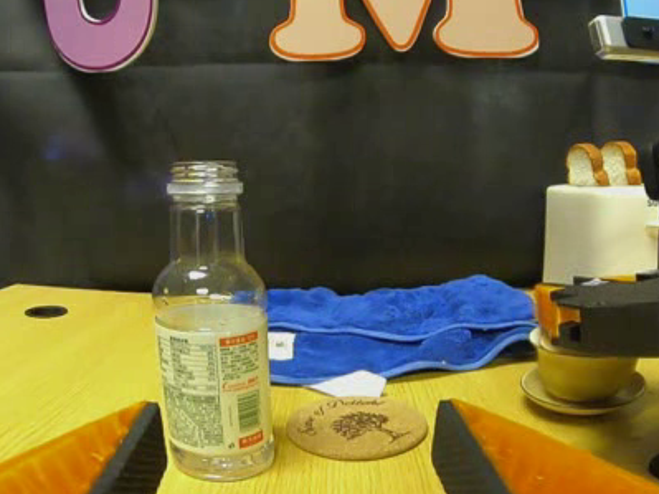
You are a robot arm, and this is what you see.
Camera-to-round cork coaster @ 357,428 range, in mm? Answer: Estimated at 341mm.
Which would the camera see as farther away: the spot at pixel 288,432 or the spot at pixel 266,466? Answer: The spot at pixel 288,432 is further away.
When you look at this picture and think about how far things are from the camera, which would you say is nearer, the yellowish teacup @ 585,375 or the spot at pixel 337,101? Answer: Looks like the yellowish teacup @ 585,375.
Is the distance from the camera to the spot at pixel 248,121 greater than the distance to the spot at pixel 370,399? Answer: yes
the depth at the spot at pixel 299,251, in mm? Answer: I'd say 656mm.
